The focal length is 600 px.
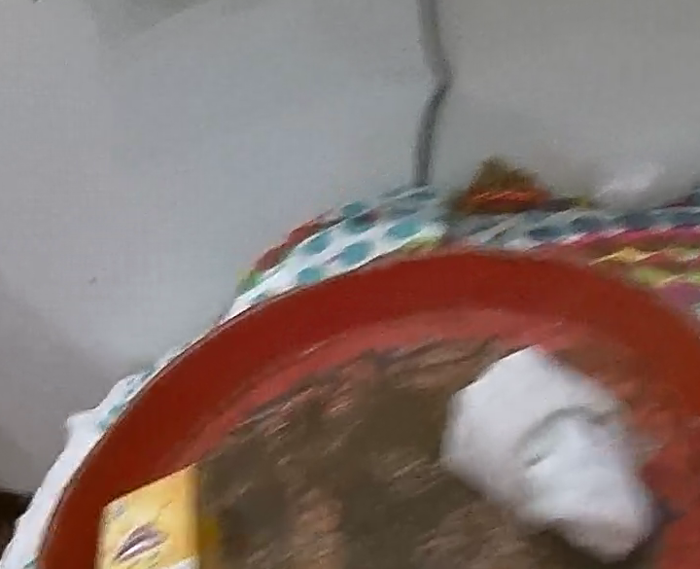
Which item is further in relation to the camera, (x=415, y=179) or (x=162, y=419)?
(x=415, y=179)

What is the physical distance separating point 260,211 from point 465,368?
32.2 centimetres

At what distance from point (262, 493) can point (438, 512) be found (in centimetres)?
9.3

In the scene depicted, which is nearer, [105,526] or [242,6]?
[105,526]

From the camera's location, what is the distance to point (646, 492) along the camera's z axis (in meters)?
0.201

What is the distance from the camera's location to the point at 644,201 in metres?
0.377

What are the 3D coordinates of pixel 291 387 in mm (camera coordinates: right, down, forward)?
(-35, 59, 347)

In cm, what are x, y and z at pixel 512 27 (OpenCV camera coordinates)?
(10.8, -19.1, 39.6)

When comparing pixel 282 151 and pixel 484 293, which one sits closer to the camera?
pixel 484 293

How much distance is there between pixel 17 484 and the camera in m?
1.297

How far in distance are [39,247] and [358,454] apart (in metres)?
0.621

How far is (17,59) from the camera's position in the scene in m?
0.555

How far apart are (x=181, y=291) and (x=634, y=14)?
532 millimetres

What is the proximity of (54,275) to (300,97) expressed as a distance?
17.76 inches

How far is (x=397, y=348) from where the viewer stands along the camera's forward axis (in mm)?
343

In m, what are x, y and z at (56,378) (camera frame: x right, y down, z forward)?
(-0.485, 0.130, 0.895)

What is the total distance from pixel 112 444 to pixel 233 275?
0.333m

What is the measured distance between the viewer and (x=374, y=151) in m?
0.492

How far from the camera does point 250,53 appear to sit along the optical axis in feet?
1.569

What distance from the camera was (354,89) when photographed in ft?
1.533

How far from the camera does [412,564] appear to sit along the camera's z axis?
0.701 ft

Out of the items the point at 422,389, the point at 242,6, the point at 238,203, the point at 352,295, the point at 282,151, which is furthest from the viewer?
the point at 238,203

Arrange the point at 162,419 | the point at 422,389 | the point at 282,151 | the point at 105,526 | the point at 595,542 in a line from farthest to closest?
the point at 282,151 > the point at 162,419 > the point at 422,389 > the point at 105,526 > the point at 595,542
